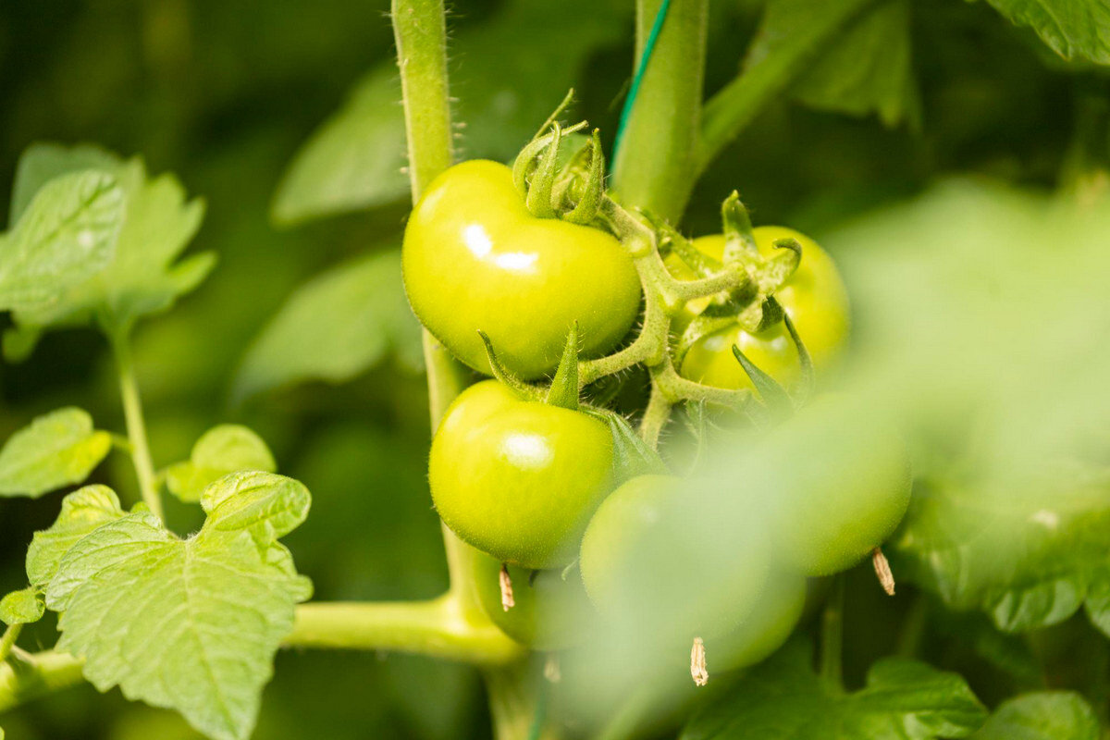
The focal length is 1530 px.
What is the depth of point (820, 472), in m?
0.332
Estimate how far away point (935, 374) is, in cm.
25.3
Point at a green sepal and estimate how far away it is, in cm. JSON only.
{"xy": [588, 184], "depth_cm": 36.0}
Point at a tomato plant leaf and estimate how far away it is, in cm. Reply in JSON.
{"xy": [334, 327], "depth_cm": 55.9}
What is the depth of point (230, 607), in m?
0.338
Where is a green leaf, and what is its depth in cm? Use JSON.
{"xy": [134, 249], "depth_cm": 50.5}
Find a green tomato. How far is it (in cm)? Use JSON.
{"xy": [512, 276], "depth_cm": 36.2}
